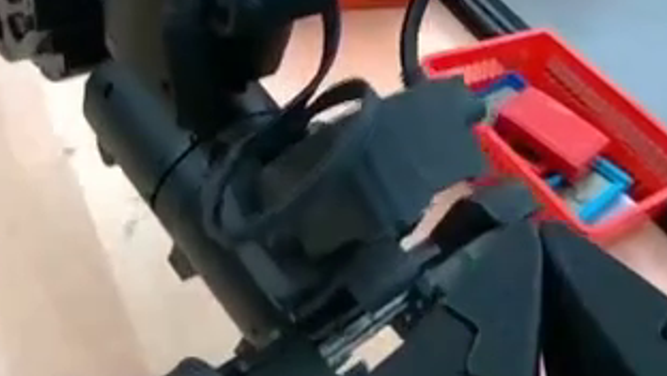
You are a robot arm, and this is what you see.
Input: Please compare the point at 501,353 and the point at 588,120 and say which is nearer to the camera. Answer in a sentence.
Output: Of the point at 501,353 and the point at 588,120, the camera is closer to the point at 501,353.
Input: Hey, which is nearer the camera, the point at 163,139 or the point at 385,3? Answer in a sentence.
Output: Weighing the point at 163,139 against the point at 385,3 for camera distance, the nearer is the point at 163,139.
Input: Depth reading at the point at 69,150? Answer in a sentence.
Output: The estimated depth of the point at 69,150 from the camera is 406 mm.
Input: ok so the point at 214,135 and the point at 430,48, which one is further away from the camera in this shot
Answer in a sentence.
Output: For the point at 214,135 versus the point at 430,48, the deeper object is the point at 430,48.
